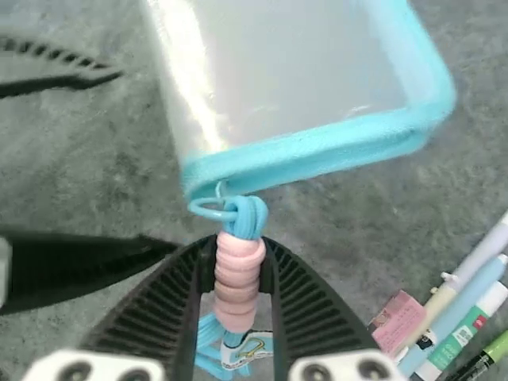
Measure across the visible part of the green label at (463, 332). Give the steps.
True size ~ 4.7 cm
Endpoints: (434, 365), (482, 312)
Apparent size = sqrt((482 - 434)**2 + (365 - 312)**2) = 72 px
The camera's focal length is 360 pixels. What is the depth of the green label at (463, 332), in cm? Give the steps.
Depth = focal length * true size / apparent size = 360 * 4.7 / 72 = 23.5 cm
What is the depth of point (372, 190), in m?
0.241
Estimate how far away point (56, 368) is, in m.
0.070
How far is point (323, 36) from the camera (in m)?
0.217
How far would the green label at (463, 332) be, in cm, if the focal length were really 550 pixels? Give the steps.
Depth = focal length * true size / apparent size = 550 * 4.7 / 72 = 35.9 cm
